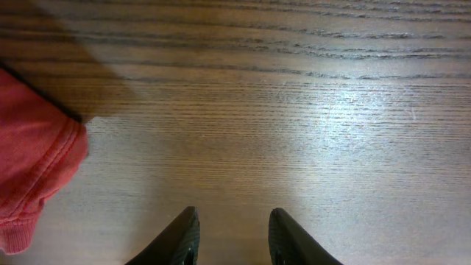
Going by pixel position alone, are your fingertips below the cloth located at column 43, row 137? Yes
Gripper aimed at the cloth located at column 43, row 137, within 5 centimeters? No
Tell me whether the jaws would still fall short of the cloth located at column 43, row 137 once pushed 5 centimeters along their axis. No
